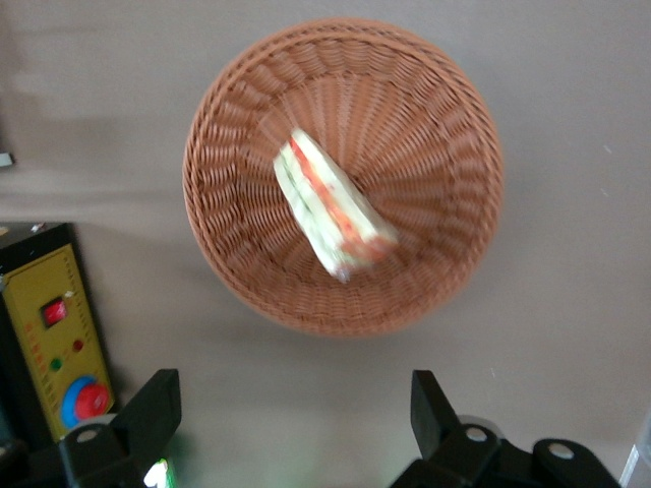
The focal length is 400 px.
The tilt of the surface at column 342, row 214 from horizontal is 51 deg.
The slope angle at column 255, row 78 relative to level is 56 deg.
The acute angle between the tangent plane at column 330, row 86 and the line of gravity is 88 deg.
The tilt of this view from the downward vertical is 21 deg.
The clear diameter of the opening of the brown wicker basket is 0.274 metres.
